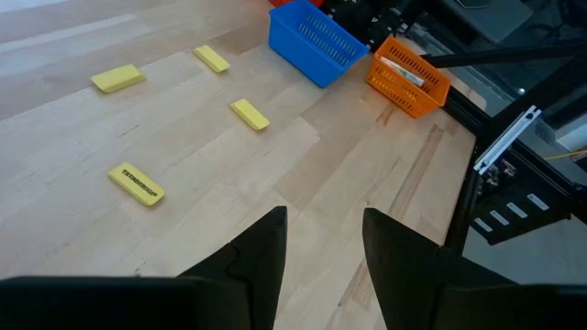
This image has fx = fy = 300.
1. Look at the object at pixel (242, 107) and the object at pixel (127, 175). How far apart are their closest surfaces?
5.9 inches
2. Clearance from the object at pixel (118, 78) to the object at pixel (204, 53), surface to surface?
3.8 inches
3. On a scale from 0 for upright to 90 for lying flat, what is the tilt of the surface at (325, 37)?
13°
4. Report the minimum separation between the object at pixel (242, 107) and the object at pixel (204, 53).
2.4 inches
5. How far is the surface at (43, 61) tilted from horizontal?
0°
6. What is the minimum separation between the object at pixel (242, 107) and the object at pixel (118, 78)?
4.4 inches
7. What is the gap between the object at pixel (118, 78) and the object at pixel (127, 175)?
4.0 inches
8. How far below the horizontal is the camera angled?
50°
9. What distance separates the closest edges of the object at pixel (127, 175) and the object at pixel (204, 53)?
7.8 inches
